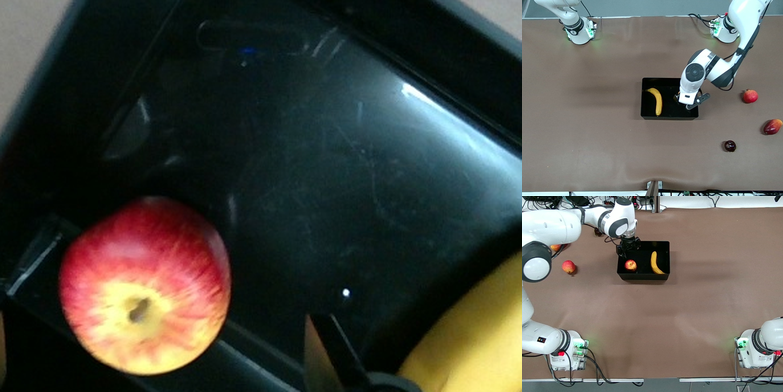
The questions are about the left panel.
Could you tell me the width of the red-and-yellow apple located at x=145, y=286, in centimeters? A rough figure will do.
7 cm
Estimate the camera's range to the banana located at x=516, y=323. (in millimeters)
216 mm
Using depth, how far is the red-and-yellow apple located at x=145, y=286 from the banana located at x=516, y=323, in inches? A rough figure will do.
6 in
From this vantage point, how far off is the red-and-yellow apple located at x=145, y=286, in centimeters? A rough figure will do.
20 cm
